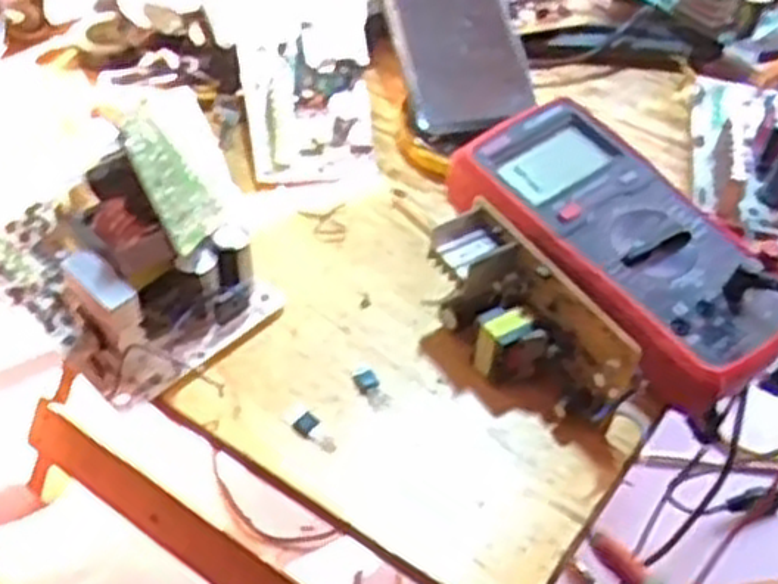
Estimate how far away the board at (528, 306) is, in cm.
51.1
